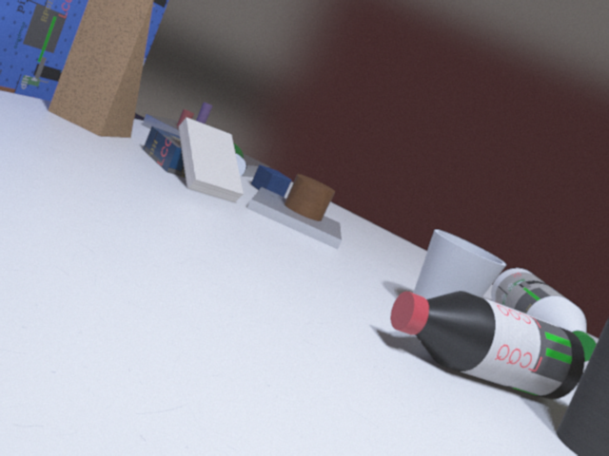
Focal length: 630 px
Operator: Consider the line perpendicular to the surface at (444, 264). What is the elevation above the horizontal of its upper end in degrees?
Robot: 8 degrees
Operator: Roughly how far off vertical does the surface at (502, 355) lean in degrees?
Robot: 2 degrees
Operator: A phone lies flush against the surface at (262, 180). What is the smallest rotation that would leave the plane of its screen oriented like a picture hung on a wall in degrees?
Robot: 0 degrees
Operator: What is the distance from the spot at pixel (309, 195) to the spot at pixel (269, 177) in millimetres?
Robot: 116 mm
